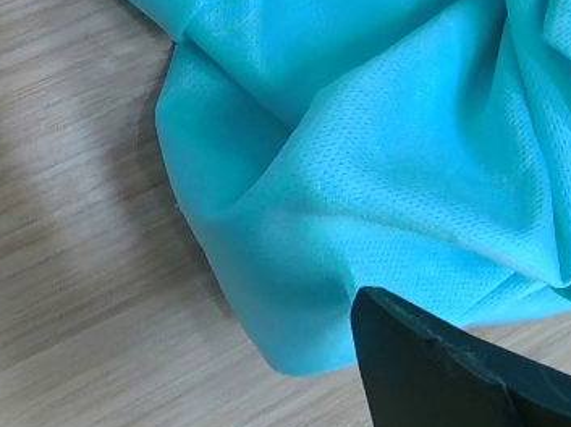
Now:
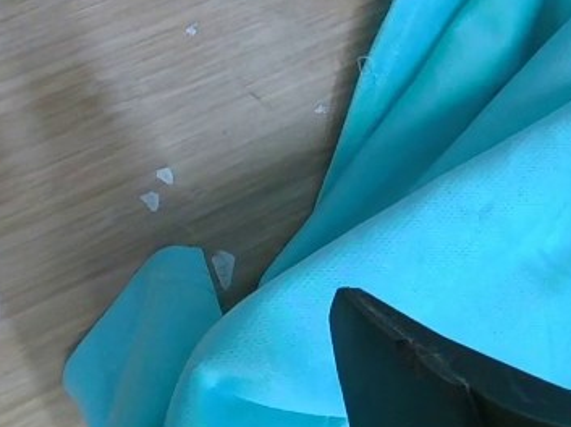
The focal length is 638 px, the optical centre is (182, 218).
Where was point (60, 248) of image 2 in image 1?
[72, 273]
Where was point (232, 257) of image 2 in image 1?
hidden
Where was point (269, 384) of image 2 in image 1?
moved
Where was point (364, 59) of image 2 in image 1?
hidden
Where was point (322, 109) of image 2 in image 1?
hidden
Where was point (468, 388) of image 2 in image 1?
on the gripper
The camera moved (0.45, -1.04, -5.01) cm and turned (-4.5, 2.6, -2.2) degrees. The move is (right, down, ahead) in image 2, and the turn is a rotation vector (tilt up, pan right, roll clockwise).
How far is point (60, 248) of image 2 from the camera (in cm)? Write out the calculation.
Match in image 1: (72, 273)
Lens distortion: small
Without the rotation = (72, 273) rotated by (4.5, -2.6, 2.2) degrees = (41, 218)
Parallax in y = 218 - 248 = -30 px
Pixels from centre = 218 - 218 = 0 px
Depth = (focal length × move down - pixels from centre × move ahead) / parallax = (638 × (-1.04) - 0 × (-5.01)) / (-30) = (-663.52 - 0) / (-30) = -663.52 / (-30) = 22.1 cm
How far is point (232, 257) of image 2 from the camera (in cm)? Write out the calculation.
Match in image 1: hidden, so can't triangulate
Depth ≈ 24.7 cm
